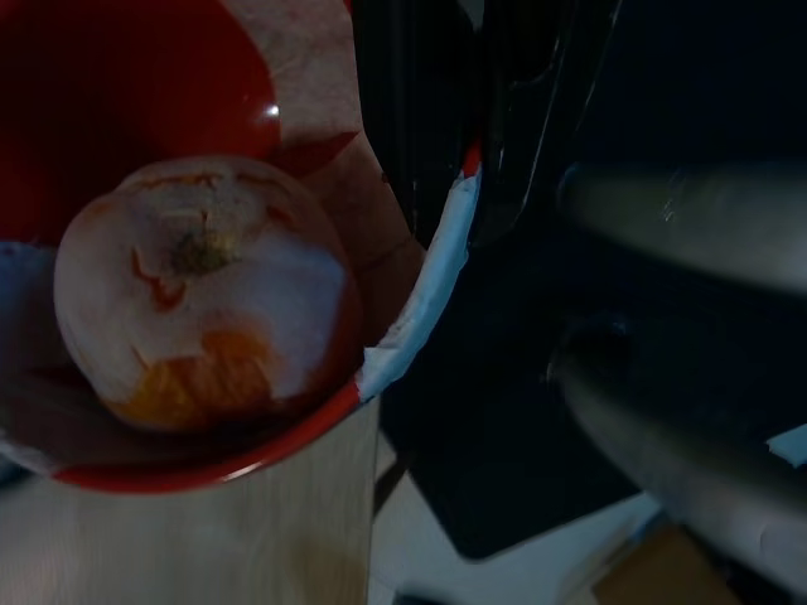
Give your best guess for how wide the round orange-and-pale fruit near 208,308 is. In mm, please. ~54 millimetres.
